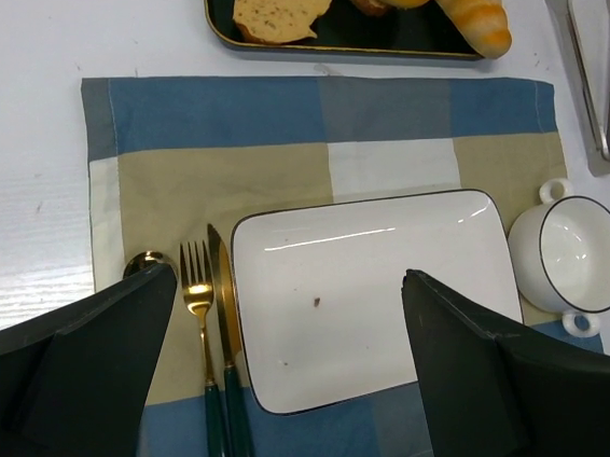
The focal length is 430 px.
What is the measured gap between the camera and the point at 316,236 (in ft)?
1.166

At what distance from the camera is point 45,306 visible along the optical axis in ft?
1.003

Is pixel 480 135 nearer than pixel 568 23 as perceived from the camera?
Yes

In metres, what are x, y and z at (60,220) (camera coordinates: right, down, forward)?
(-0.186, -0.006, 0.319)

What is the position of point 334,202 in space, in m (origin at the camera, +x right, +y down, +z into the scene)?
(0.026, -0.023, 0.375)

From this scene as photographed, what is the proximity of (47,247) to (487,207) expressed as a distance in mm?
371

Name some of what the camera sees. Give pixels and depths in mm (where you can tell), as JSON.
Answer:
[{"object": "spoon", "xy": [147, 260]}, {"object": "plate", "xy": [378, 279], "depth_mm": 368}]

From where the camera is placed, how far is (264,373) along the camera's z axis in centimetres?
32.0

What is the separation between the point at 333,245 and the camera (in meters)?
0.361

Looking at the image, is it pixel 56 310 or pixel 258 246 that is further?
pixel 258 246

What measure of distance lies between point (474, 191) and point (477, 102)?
107 millimetres

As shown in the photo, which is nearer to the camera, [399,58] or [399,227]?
[399,227]

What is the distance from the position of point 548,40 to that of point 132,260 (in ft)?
1.685

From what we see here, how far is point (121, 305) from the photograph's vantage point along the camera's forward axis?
0.338ft

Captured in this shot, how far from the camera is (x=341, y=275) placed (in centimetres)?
36.0

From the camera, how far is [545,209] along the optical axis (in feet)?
1.261

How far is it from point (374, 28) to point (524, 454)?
1.384 feet

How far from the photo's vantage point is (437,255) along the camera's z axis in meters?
0.384
